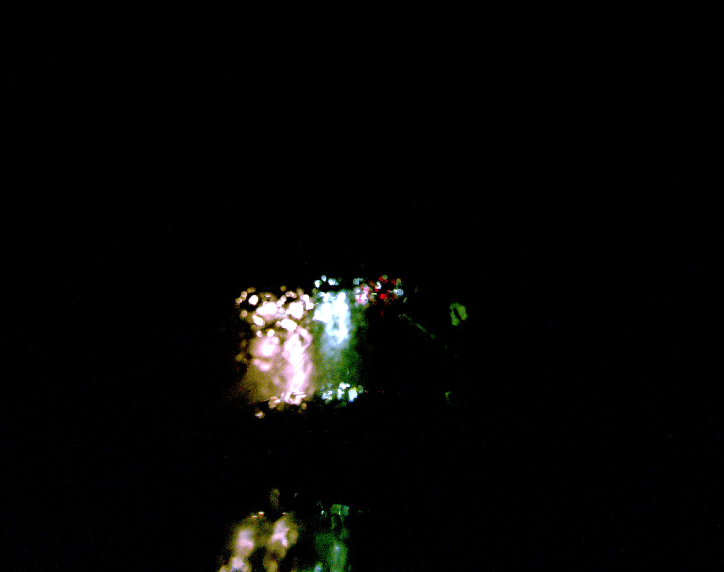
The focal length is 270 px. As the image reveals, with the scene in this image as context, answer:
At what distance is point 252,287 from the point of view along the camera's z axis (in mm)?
35617

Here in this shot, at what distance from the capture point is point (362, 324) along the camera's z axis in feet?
36.0

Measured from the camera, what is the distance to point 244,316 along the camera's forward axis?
15093 millimetres

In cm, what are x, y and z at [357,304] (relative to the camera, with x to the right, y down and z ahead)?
(-87, 174, 2449)

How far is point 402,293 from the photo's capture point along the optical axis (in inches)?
1308

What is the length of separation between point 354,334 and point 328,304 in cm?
1996

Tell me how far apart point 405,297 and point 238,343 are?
22961 mm

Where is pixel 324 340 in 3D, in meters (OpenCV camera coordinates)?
(-1.22, 1.61, 7.85)

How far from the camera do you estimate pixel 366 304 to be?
80.3 feet

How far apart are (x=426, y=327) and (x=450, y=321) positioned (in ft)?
4.07

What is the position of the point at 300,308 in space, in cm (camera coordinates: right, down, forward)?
(-281, 101, 1153)

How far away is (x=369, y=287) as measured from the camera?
2459cm

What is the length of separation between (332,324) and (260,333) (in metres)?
2.82

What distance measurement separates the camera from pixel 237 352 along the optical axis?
20.7 ft

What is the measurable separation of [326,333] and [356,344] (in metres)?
2.03

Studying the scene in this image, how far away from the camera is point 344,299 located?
93.4ft

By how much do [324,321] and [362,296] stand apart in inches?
515

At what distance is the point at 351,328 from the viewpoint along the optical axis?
9966 mm
